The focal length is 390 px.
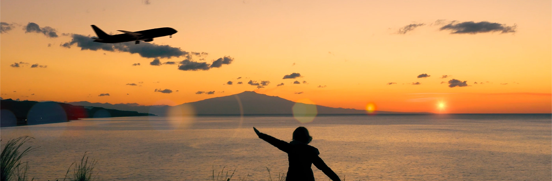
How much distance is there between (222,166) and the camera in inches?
1722

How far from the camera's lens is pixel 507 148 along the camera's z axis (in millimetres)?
65250

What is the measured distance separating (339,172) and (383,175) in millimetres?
4364

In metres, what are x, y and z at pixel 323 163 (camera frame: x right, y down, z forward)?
(0.91, 1.39, 7.31)

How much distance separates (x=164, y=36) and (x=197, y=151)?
77.0 feet

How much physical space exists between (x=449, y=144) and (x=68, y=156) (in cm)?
6603

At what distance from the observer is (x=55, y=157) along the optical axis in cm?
4931

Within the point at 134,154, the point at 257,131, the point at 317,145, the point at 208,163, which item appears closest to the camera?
the point at 257,131

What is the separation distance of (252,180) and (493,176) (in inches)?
933

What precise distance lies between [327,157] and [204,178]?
20.8 m

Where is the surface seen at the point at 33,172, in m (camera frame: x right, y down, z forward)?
(-23.22, 7.83, 36.91)

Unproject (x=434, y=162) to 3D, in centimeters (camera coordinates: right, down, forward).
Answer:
(1996, 907, 4862)

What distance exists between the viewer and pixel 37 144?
220ft

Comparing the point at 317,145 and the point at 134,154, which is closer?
the point at 134,154

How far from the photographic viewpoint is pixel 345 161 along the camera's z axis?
48250 millimetres

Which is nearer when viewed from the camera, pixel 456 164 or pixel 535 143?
pixel 456 164

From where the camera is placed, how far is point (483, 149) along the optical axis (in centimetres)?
6419

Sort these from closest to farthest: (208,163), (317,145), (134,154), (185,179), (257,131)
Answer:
(257,131)
(185,179)
(208,163)
(134,154)
(317,145)

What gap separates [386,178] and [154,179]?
2159cm

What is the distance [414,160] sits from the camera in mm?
49688

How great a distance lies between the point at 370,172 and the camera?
131 ft

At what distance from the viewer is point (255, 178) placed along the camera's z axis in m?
35.9

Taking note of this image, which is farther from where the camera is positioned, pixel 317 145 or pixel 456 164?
pixel 317 145
